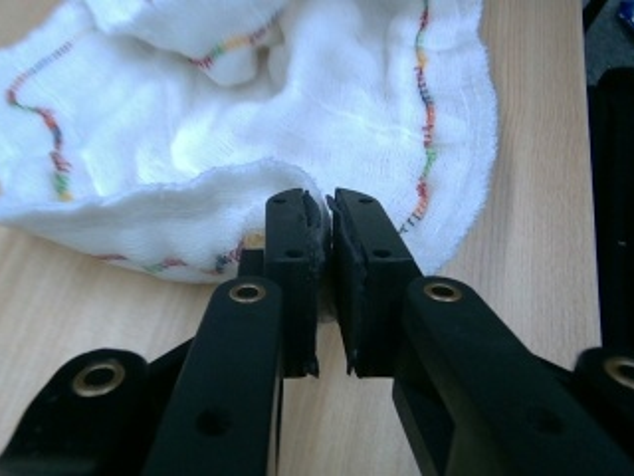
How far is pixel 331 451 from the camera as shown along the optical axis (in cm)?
13.3

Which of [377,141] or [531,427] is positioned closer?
[531,427]

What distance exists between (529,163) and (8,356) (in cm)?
21.2

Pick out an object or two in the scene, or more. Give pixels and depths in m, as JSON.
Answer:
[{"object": "cloth", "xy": [248, 119], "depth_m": 0.184}]

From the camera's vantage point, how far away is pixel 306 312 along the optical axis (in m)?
0.085

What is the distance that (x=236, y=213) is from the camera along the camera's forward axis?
0.128 m

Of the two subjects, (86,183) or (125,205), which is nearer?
(125,205)

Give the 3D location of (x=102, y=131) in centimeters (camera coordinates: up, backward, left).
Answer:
(4.9, -19.1, 9.9)

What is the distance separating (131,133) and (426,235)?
137 millimetres

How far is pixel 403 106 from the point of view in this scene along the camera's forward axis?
18.0 cm

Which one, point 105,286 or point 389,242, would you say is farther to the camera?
point 105,286

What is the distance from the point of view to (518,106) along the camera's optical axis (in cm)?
19.5

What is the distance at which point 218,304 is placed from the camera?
0.238ft

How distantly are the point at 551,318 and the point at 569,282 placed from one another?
0.052 feet

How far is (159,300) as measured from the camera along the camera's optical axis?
0.155 metres

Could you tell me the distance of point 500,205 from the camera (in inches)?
6.76

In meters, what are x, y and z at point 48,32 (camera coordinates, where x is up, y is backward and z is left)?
(0.112, -0.223, 0.146)

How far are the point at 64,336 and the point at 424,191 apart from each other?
142mm
